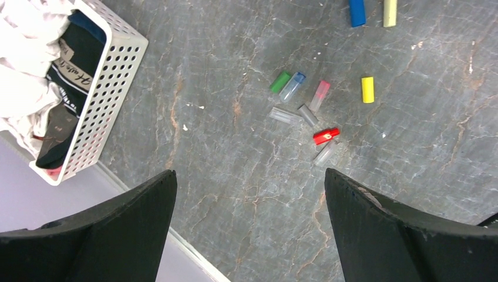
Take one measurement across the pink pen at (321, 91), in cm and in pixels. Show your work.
Actual span ≈ 4.3 cm
Endpoints: (312, 111), (326, 81)
Span in pixels = sqrt((326 - 312)^2 + (111 - 81)^2) = 33 px
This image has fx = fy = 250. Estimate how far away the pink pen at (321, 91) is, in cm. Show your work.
Depth = focal length * actual span / span in pixels = 250 * 4.3 / 33 = 32.6 cm
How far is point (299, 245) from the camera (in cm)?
40.3
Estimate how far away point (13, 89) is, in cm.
35.1
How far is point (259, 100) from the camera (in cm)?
35.7
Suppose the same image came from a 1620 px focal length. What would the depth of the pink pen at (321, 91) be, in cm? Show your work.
Depth = focal length * actual span / span in pixels = 1620 * 4.3 / 33 = 211.1 cm
